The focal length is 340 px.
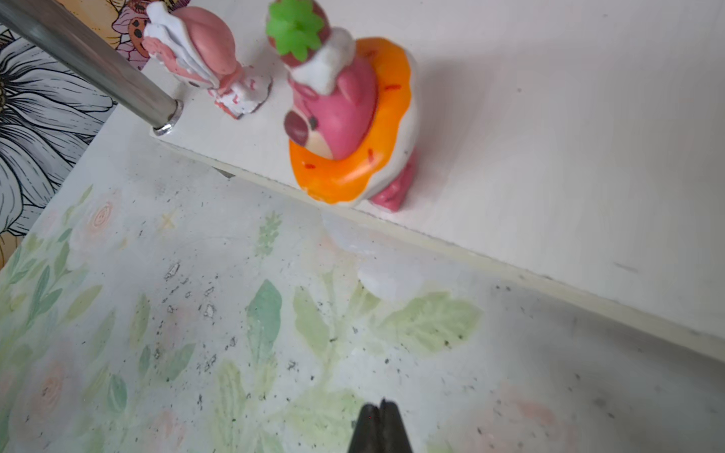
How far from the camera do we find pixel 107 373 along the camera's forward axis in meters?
0.291

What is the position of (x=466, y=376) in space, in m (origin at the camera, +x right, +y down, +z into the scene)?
(0.049, 0.066, 0.156)

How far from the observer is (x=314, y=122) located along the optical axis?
0.332ft

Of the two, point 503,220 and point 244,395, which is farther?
point 244,395

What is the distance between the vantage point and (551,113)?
11.6 centimetres

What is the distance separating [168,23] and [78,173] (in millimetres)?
456

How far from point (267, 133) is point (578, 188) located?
0.518 feet

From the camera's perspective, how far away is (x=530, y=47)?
131 mm

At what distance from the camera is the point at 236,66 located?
18.4 cm

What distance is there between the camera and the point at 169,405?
0.242 m

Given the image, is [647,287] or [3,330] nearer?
[647,287]

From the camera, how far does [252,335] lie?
230 mm

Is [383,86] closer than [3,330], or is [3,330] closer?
[383,86]

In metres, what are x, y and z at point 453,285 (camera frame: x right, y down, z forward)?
(0.049, 0.029, 0.176)

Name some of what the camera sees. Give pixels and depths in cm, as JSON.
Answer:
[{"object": "orange-rimmed toy", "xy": [355, 120], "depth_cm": 9.9}]

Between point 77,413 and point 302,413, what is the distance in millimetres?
229

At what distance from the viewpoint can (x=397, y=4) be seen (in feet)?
0.606

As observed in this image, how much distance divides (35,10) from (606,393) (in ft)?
1.109
